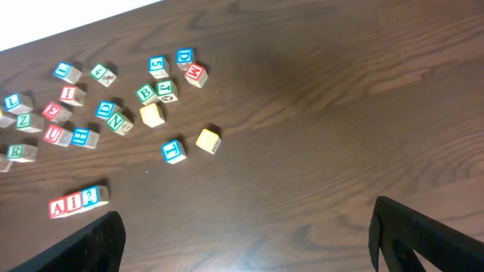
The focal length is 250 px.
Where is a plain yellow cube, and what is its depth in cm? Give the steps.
Pixel: (209, 140)
Opposite edges: (199, 136), (218, 146)
Size in pixels = √((218 - 199)² + (146 - 136)²) = 21 px
True size ≈ 3.8 cm
Distance = focal length · true size / size in pixels = 250 · 3.8 / 21 = 45.2 cm
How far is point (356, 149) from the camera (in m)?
0.422
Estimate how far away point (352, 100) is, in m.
0.445
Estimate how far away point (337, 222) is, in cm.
39.5
